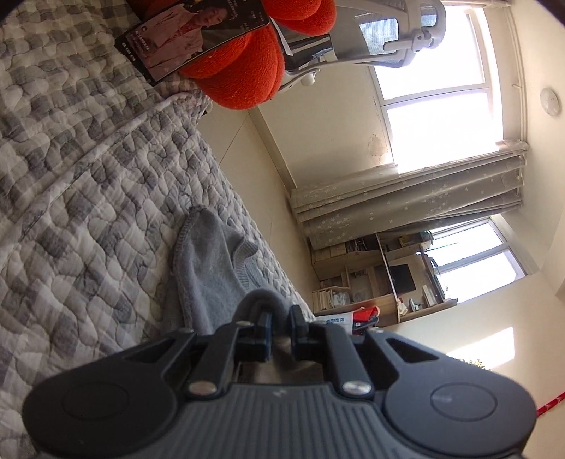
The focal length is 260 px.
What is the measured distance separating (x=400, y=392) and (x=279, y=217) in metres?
1.958

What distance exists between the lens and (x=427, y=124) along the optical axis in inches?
74.94

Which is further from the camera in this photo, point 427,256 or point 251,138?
point 427,256

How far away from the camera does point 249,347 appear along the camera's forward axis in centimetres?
9.2

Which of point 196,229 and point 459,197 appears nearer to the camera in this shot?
point 196,229

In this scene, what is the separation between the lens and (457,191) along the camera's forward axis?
2111mm

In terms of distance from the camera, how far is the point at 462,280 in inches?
85.35

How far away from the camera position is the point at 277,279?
0.403 metres

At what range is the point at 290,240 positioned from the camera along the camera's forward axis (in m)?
2.113

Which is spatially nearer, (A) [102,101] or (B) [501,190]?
(A) [102,101]

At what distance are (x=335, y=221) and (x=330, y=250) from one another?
1.151ft

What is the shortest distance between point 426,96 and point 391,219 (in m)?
1.228

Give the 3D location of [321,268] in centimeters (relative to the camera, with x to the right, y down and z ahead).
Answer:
(43.2, 20.2, 263.2)

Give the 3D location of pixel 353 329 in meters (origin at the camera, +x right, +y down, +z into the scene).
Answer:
(0.560, 0.614, 1.870)

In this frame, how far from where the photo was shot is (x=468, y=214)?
231.5cm

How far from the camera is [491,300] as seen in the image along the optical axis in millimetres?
1780

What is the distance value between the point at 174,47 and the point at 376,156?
2.327 meters

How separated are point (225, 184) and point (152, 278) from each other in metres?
0.177

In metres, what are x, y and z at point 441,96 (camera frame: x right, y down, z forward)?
(1.425, -1.331, 1.698)

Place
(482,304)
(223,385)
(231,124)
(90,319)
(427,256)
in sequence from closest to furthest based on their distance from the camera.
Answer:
(223,385) → (90,319) → (231,124) → (482,304) → (427,256)

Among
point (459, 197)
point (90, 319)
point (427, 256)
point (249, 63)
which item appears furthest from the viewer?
point (427, 256)

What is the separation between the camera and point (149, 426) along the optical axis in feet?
0.141

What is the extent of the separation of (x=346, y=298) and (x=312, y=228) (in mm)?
720
